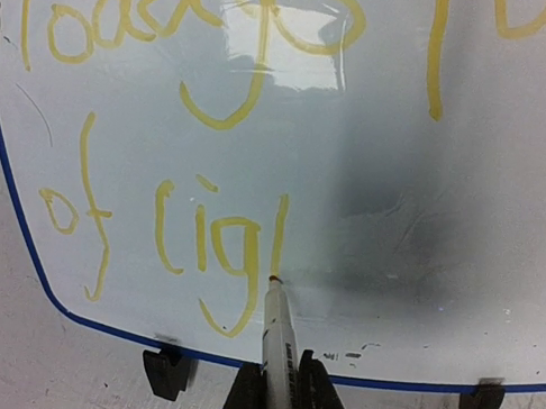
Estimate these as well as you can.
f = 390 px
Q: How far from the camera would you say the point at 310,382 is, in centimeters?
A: Approximately 8.1 cm.
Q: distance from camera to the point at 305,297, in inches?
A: Approximately 5.8 in.
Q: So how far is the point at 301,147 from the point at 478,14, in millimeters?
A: Approximately 66 mm.
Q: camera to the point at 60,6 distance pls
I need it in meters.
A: Approximately 0.112 m.
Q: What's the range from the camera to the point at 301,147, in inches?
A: Approximately 4.6 in.
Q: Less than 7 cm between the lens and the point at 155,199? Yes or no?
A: No.
